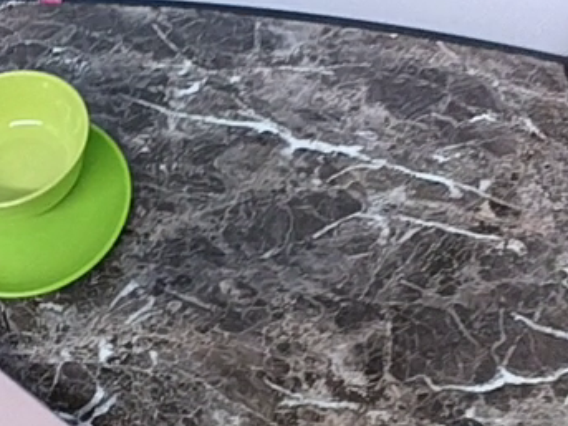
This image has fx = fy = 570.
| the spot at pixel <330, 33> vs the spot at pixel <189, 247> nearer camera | spot at pixel <189, 247> |
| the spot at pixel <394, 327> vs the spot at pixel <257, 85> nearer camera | spot at pixel <394, 327> |
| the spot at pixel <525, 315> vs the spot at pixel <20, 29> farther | spot at pixel <20, 29> |
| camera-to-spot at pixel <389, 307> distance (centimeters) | 37.6 |
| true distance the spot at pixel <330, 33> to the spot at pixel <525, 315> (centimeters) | 29.9 |
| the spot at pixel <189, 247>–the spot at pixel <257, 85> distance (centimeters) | 16.0 |
